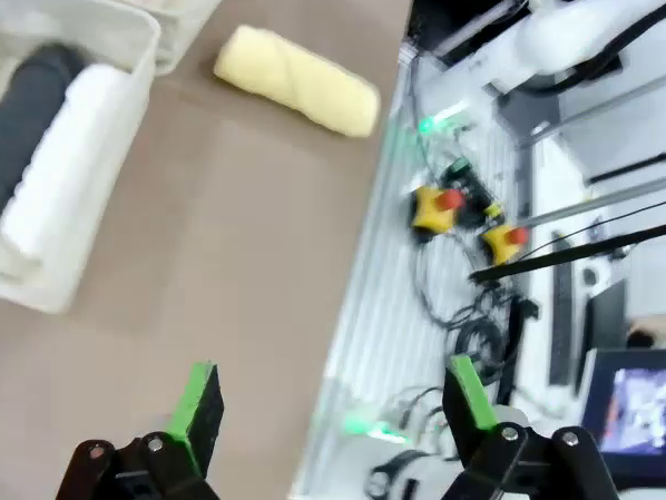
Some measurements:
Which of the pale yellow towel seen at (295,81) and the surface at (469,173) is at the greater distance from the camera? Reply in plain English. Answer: Of the pale yellow towel seen at (295,81) and the surface at (469,173), the one sitting further away is the surface at (469,173).
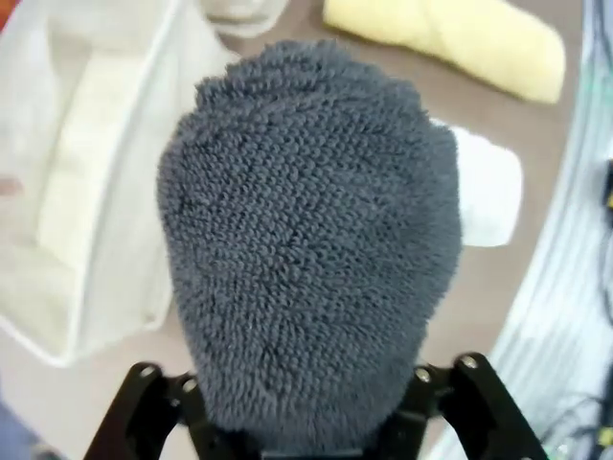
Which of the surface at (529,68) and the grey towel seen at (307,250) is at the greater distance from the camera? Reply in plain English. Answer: Of the surface at (529,68) and the grey towel seen at (307,250), the one sitting further away is the surface at (529,68).
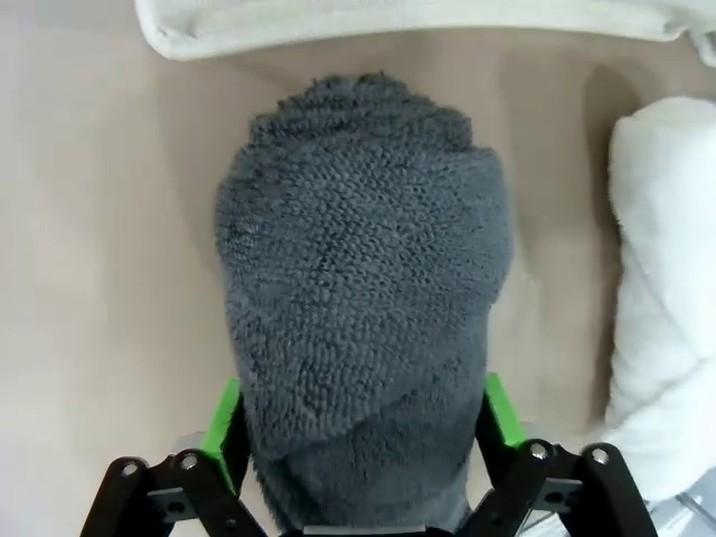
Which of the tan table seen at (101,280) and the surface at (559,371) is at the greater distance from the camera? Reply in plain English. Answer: Of the tan table seen at (101,280) and the surface at (559,371), the one sitting further away is the surface at (559,371).
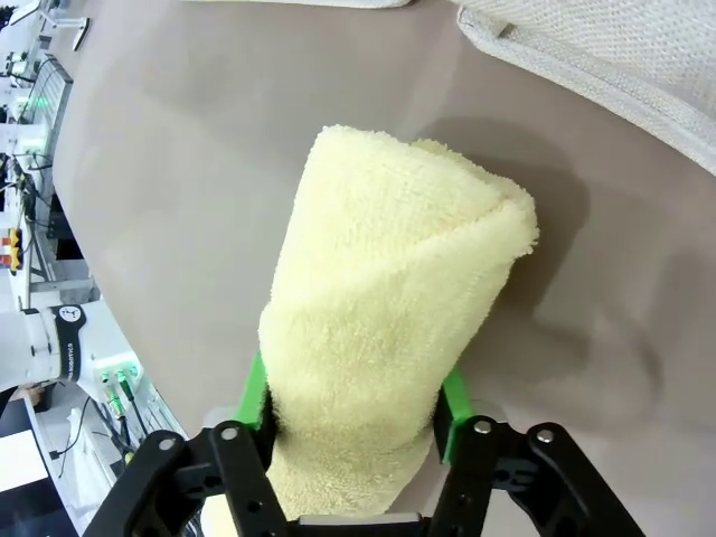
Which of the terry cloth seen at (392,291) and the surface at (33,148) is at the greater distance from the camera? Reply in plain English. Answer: Of the terry cloth seen at (392,291) and the surface at (33,148), the one sitting further away is the surface at (33,148).
